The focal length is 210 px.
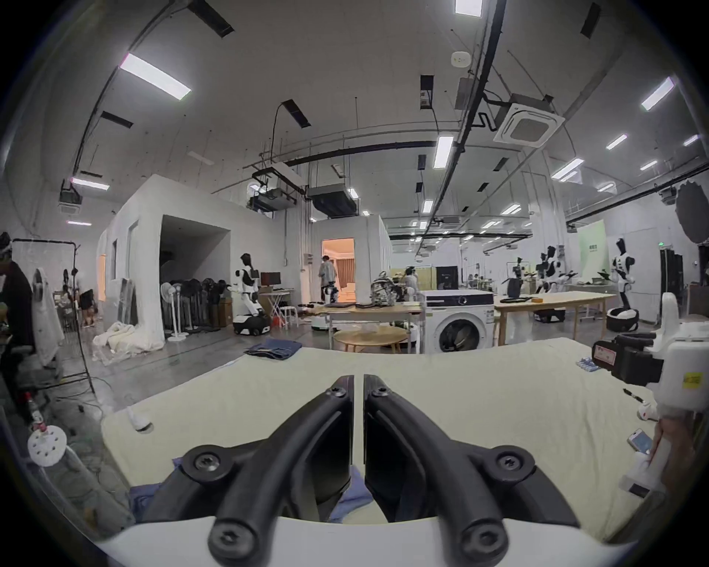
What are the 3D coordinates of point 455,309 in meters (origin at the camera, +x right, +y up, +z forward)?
(0.804, -0.202, 1.548)

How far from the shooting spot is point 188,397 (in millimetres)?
548

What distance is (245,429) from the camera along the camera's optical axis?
464mm

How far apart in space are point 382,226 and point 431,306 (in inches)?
237.49

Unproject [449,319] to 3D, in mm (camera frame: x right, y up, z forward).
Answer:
(763, -286, 1566)

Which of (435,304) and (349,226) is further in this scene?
(349,226)

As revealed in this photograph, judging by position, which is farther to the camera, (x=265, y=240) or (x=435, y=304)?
(x=265, y=240)

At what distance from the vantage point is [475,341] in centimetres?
155.5

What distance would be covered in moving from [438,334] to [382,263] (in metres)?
5.56

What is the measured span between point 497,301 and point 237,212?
5865 millimetres

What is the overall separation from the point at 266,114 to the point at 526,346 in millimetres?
6549

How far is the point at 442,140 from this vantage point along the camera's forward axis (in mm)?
3023

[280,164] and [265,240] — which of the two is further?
[265,240]

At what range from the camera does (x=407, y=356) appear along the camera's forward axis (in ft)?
3.69

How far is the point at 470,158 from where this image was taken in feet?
19.55

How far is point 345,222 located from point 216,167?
17.273 ft

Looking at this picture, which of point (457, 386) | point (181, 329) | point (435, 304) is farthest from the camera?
point (181, 329)

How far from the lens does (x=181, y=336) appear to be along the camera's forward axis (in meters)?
3.11

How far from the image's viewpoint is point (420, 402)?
62.6 cm

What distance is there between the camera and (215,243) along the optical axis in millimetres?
4745

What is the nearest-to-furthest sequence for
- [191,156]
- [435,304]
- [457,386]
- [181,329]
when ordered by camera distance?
[457,386] < [435,304] < [181,329] < [191,156]

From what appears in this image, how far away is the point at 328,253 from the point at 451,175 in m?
4.67

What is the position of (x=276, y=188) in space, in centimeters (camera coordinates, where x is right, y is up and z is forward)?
(-222.8, 271.3, 533.0)
